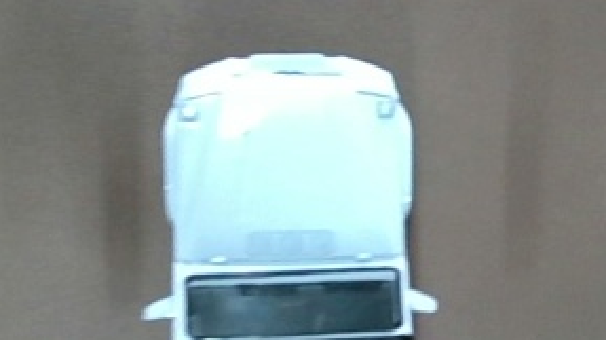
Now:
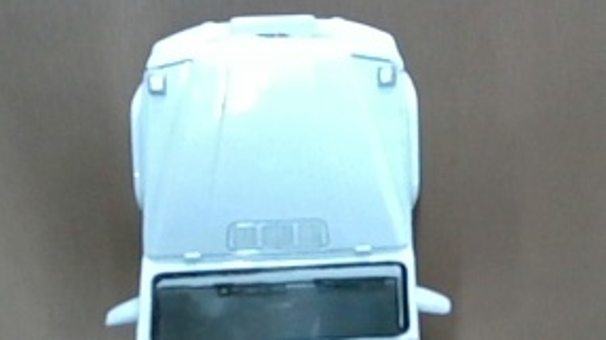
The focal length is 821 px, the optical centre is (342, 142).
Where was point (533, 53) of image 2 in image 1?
out of view
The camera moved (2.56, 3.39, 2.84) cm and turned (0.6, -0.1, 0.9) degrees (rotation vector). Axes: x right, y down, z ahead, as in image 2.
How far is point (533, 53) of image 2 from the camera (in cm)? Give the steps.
Same point in image 1: out of view, so can't triangulate
Depth ≈ 17.1 cm
